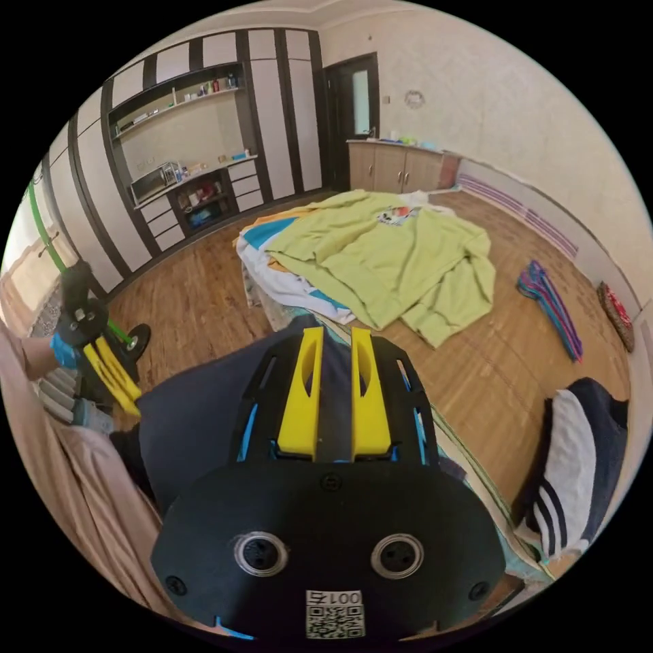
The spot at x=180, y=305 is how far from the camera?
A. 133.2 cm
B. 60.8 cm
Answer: A
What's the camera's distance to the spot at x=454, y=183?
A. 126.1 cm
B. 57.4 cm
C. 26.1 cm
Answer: A
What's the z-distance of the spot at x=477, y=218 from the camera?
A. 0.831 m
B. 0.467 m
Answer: A
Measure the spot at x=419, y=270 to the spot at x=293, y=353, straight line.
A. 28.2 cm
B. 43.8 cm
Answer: B
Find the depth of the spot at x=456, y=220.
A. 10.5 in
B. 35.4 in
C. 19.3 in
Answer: C
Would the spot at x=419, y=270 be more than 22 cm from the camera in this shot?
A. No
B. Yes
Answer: B
